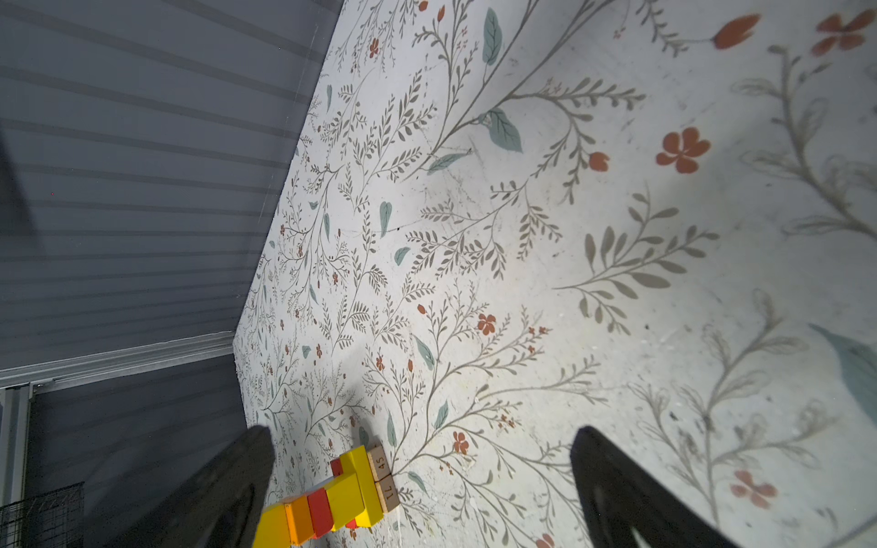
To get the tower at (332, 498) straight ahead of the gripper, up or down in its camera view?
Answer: Down.
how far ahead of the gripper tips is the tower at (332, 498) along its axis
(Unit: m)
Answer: Approx. 0.092 metres.
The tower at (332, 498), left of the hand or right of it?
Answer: Left.
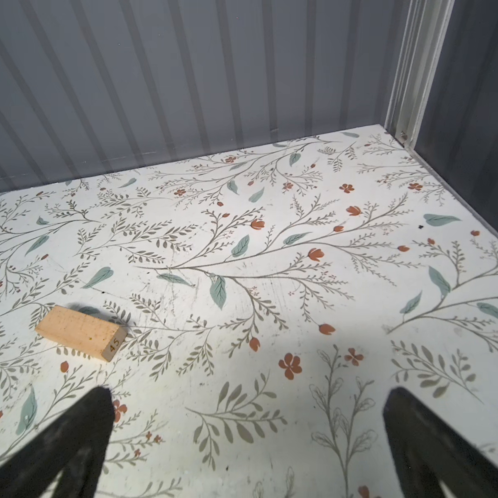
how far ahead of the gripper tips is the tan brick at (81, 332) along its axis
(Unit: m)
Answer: Approx. 0.114 metres.
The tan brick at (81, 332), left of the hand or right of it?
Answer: Left.
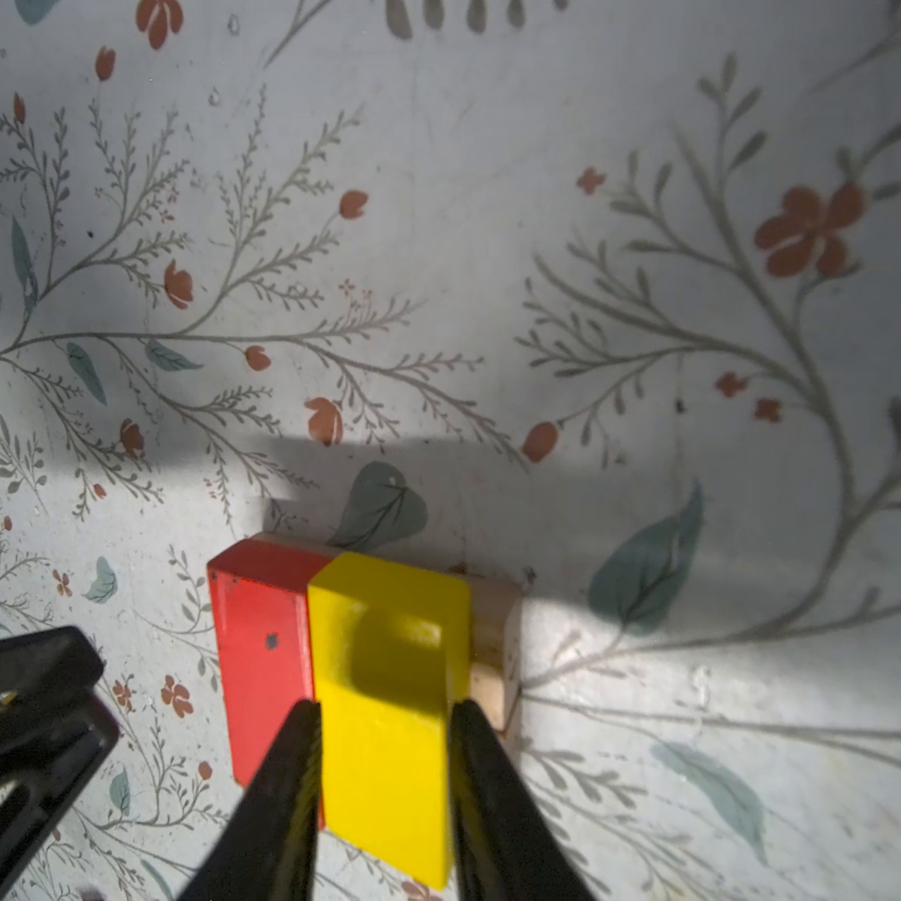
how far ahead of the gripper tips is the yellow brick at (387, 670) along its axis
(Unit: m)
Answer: Approx. 0.006 metres.
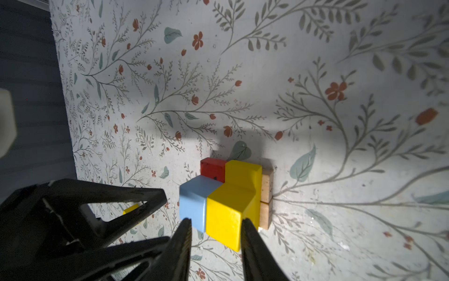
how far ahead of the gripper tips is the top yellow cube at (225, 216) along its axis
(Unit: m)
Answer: Approx. 0.015 metres.
